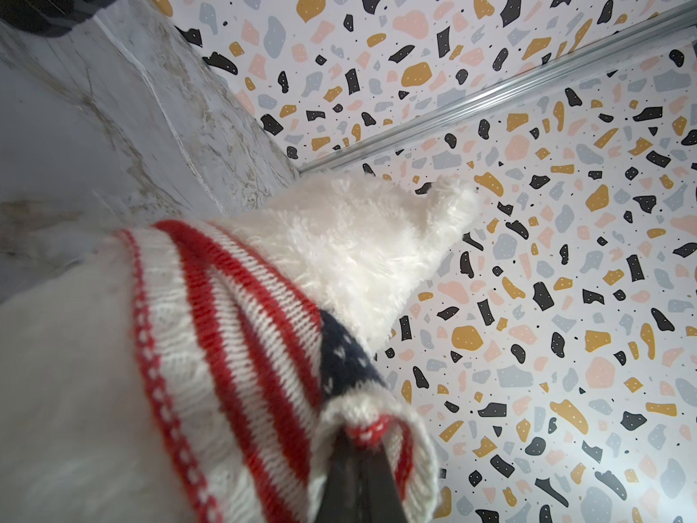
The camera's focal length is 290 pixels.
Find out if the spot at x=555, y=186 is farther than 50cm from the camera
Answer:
Yes.
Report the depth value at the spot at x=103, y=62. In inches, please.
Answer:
11.7in.
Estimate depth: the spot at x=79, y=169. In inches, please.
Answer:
9.7in.
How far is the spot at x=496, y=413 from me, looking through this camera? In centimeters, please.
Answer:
60.4cm.
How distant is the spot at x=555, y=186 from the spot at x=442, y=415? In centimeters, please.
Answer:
55.2cm.
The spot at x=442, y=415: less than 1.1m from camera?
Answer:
Yes.
